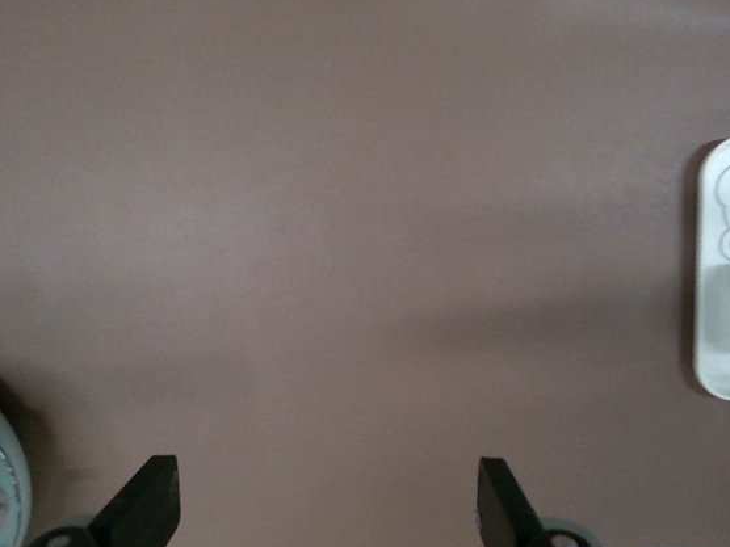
1. What's the camera depth reading for pixel <204, 125>?
[A] 43.6 centimetres
[B] 380.1 centimetres
[C] 89.8 centimetres
[D] 184.7 centimetres
[A]
2. Quick one: depth of pixel <137, 84>?
[A] 43.6 centimetres
[B] 24.2 centimetres
[A]
3. Kindly provide the distance between pixel <137, 84> and pixel <264, 405>.
[A] 74.1 centimetres
[B] 47.2 centimetres
[C] 116.5 centimetres
[D] 30.0 centimetres
[D]
4. Tell me the distance from the viewpoint to pixel <457, 189>.
[A] 43.4 centimetres
[B] 74.2 centimetres
[A]
